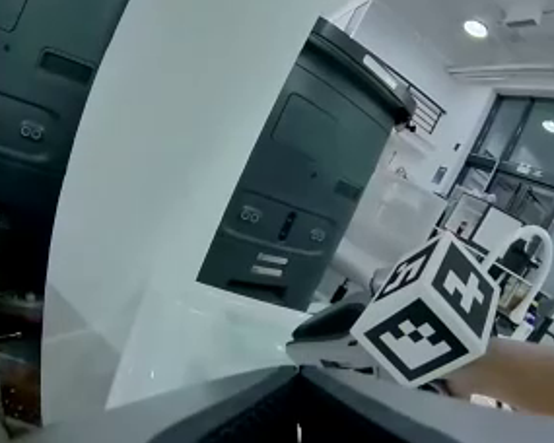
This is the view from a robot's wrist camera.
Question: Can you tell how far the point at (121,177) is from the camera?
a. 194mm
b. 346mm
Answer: b.

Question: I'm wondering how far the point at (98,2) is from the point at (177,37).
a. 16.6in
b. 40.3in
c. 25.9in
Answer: a.

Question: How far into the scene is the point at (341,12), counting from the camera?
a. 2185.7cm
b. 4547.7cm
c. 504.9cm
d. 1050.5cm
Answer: c.

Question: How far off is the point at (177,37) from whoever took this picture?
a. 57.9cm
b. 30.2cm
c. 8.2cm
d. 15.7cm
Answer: b.

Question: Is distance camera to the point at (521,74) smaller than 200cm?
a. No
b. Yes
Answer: a.

